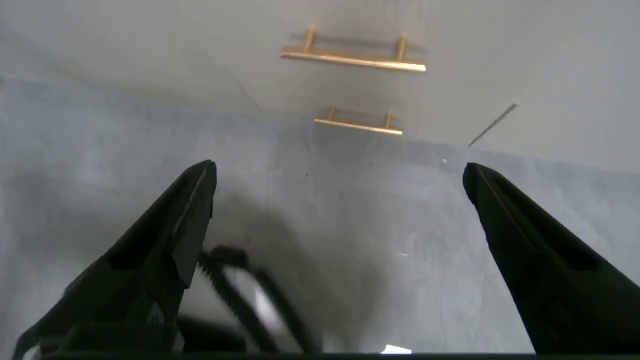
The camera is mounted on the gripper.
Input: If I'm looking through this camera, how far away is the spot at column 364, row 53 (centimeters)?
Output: Its depth is about 36.0cm.
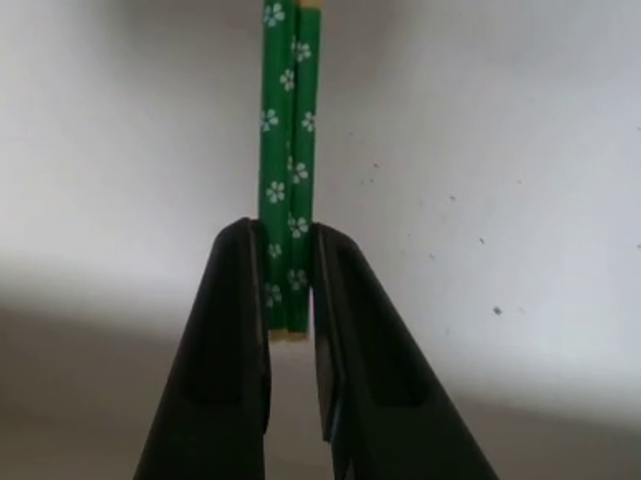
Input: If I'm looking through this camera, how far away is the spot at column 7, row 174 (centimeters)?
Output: Its depth is about 19.6cm.
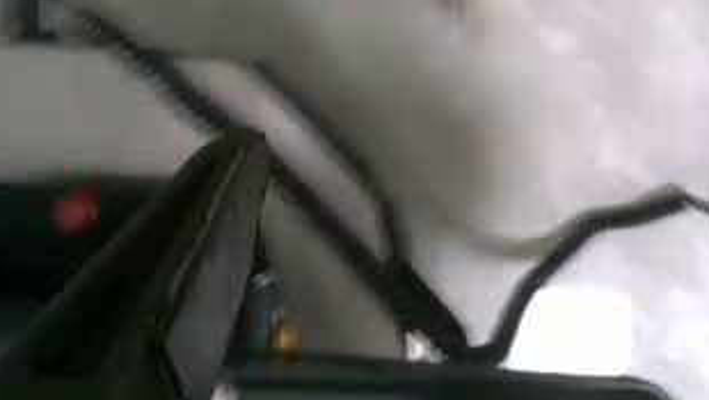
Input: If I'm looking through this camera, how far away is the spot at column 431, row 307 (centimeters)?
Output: Its depth is about 57.1cm.
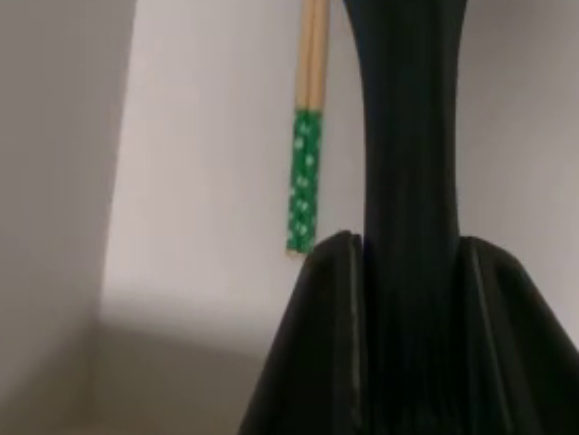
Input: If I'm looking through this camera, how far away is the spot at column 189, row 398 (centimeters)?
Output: Its depth is about 37.0cm.
